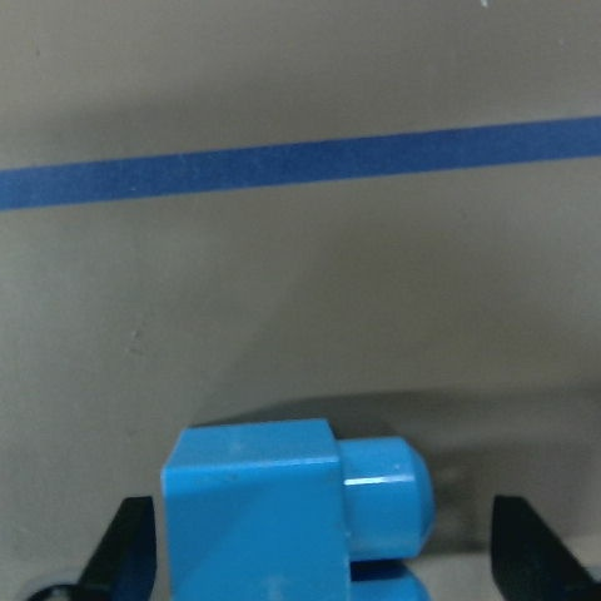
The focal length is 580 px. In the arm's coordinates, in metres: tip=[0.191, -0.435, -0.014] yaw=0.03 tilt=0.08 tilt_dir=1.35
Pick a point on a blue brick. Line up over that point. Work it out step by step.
Blue brick: at (256, 513)
Where the gripper would land: (328, 511)
Gap right in the image: about -0.018 m
Gap up in the image: about 0.016 m
Image right, in the arm's axes = (cos(yaw), sin(yaw)) = (cos(0.03), sin(0.03)) = (1.000, 0.030)
Image up, in the arm's axes = (-sin(yaw), cos(yaw)) = (-0.030, 1.000)
Move = gap right * image right + gap up * image up = -0.018 * (1.000, 0.030) + 0.016 * (-0.030, 1.000) = (-0.018, 0.015) m
New position = tip + move = (0.191, -0.435) + (-0.018, 0.015) = (0.173, -0.420) m
Distance to move = sqrt((-0.018)^2 + 0.015^2) = 0.023 m
Already lined up (within 0.02 m)? 0.023 >= 0.02, so no
